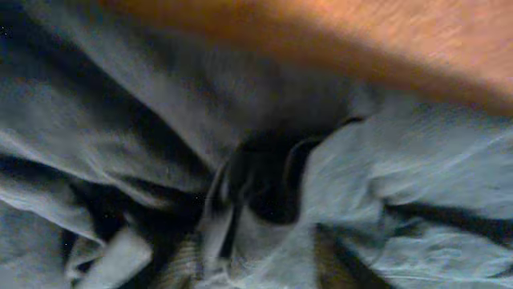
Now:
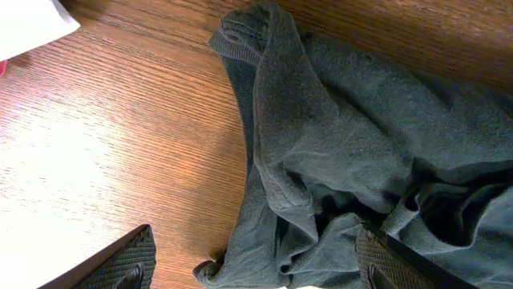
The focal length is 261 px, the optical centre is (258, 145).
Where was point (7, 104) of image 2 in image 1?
out of view
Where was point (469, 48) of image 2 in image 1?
[407, 73]
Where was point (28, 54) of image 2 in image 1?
out of view
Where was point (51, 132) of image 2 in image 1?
out of view
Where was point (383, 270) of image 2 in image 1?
on the gripper
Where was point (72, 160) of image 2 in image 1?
out of view
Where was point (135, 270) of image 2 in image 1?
on the gripper
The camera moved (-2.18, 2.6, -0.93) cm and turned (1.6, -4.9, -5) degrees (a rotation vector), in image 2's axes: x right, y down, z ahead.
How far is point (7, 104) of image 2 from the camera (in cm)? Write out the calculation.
Match in image 1: out of view, so can't triangulate
Depth by eye ≈ 16.0 cm
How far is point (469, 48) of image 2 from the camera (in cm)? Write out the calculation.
Match in image 1: (407, 73)
Lens distortion: small
Corrected for the turn = (407, 73) rotated by (-1.6, 4.9, 5) degrees = (443, 92)
Shift in y = 92 - 48 = 44 px
Pixels from centre = 92 - 145 = -53 px
Depth = (focal length · move down - pixels from centre · move ahead) / shift = (261 · 2.6 - (-53) · (-0.93)) / 44 = (678.6 - 49.29) / 44 = 629.31 / 44 = 14.3 cm
